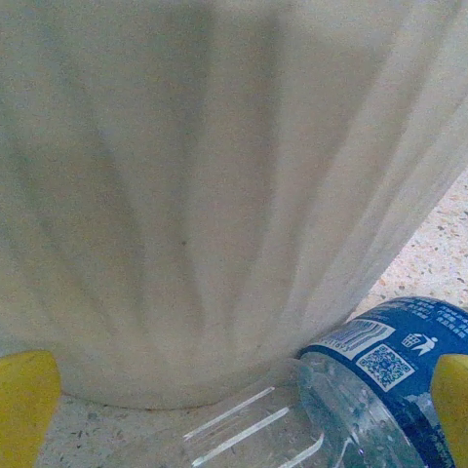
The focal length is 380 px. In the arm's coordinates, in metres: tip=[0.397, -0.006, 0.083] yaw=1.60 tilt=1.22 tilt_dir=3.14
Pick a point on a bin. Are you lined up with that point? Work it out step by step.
Bin: at (171, 195)
Where the gripper would land if it went straight down: (228, 447)
Error right in the image ≈ -0.015 m
Error up in the image ≈ 0.002 m
Image right, in the arm's axes = (cos(yaw), sin(yaw)) = (cos(1.60), sin(1.60)) = (-0.029, 1.000)
Image up, in the arm's axes = (-sin(yaw), cos(yaw)) = (-1.000, -0.029)
Move = error right * image right + error up * image up = -0.015 * (-0.029, 1.000) + 0.002 * (-1.000, -0.029) = (-0.002, -0.015) m
Goal = tip + move = (0.397, -0.006) + (-0.002, -0.015) = (0.395, -0.021) m
Length of the move = sqrt((-0.002)^2 + (-0.015)^2) = 0.015 m
Lined up (within 0.02 m)? 0.015 < 0.02, so yes
